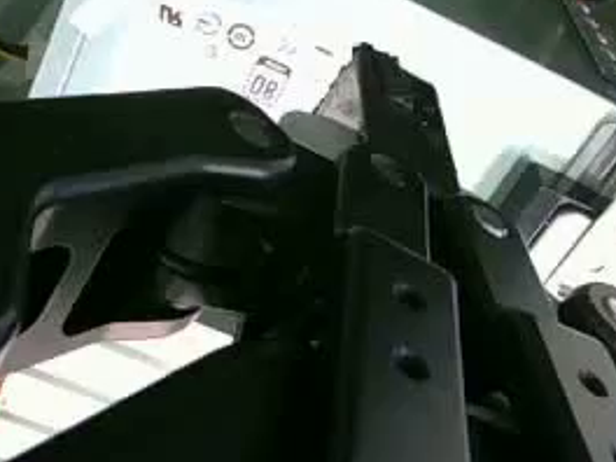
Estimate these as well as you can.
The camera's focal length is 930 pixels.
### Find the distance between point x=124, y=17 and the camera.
21.6 cm

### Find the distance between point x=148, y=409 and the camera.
7.8 cm

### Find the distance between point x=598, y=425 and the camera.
9.1 cm

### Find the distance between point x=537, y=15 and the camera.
25.4 cm

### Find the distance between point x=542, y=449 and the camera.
9.1 cm

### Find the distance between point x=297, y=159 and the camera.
12.5 cm

